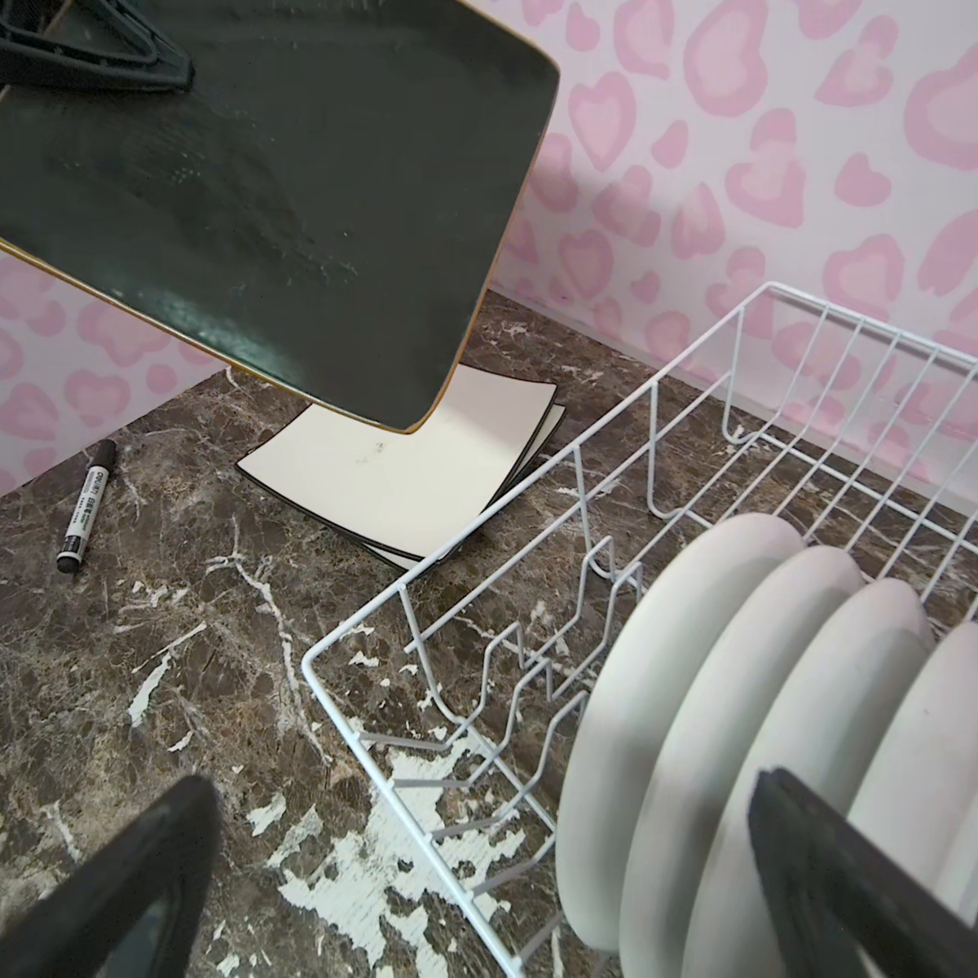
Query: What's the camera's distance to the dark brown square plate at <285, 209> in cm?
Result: Roughly 24.5 centimetres.
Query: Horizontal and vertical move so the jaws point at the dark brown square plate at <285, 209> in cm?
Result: 8.4 centimetres left, 8.3 centimetres up.
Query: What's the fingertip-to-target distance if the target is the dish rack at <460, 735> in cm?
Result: Roughly 26.9 centimetres.
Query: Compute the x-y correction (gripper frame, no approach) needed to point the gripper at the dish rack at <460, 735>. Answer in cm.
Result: 0.9 centimetres left, 19.7 centimetres down.
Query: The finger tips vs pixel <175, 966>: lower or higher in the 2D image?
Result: Higher.
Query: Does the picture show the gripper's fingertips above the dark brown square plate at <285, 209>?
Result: No.
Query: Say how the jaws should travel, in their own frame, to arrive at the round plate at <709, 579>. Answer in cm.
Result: 8.8 centimetres right, 3.1 centimetres down, 10.5 centimetres forward.
